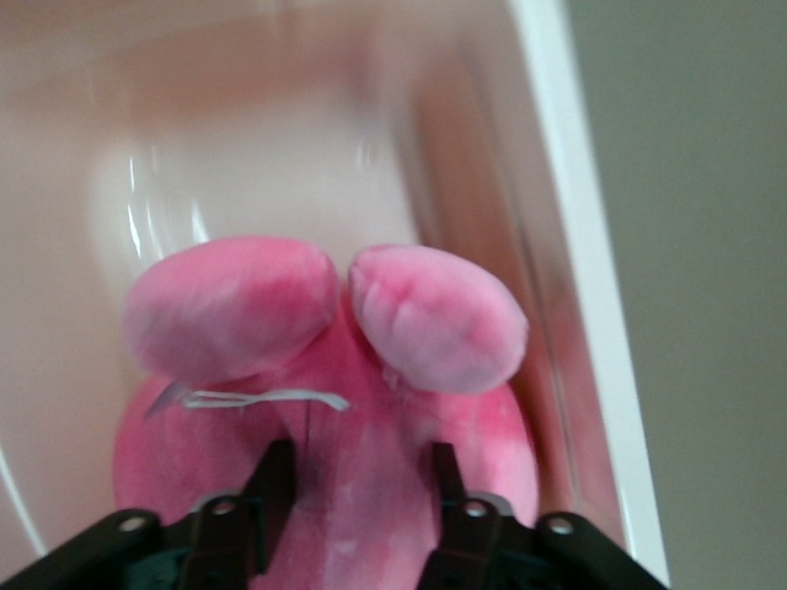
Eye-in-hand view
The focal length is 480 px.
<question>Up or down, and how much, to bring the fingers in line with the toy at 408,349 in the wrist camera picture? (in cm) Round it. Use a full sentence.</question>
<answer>From the hand camera's perspective, the toy at 408,349 is offset from the gripper centerline by 5 cm up.</answer>
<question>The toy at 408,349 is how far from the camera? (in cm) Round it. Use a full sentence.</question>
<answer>Along the camera's viewing axis, the toy at 408,349 is 15 cm out.</answer>
